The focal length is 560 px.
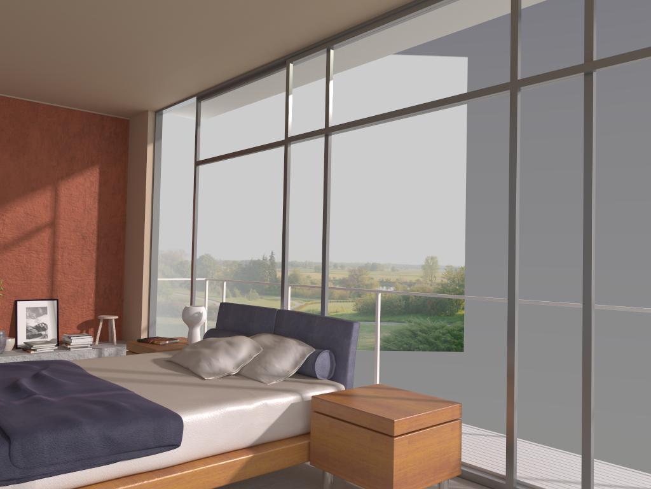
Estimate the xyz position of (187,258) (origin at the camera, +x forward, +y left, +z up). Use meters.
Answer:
(23.72, 5.79, -0.58)

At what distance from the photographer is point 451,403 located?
10.2 feet

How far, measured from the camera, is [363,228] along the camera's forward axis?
2403cm

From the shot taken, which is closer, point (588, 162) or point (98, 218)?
point (588, 162)

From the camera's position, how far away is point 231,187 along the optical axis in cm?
2388

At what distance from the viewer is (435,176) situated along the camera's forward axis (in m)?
24.2

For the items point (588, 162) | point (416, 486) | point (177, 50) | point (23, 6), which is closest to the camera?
point (416, 486)

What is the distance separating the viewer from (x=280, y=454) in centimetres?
310

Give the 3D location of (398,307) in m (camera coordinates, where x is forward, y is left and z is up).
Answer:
(23.96, -3.12, -2.66)

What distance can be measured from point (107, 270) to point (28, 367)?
368 cm

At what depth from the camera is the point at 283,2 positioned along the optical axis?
3997 mm

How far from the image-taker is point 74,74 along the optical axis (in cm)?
568

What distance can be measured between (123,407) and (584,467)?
2392 millimetres

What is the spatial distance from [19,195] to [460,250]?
19953 mm

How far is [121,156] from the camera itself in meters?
7.32

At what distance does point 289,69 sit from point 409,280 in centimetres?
1965

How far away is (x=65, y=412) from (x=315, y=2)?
10.1 feet

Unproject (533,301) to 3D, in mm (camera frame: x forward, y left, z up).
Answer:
(4009, -1481, -405)

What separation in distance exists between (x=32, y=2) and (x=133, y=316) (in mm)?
3995

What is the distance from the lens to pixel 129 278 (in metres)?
7.21

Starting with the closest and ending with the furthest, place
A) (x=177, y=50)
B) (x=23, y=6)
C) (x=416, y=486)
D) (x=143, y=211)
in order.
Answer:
(x=416, y=486), (x=23, y=6), (x=177, y=50), (x=143, y=211)

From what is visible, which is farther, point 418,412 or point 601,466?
point 601,466

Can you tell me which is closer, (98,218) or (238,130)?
(98,218)
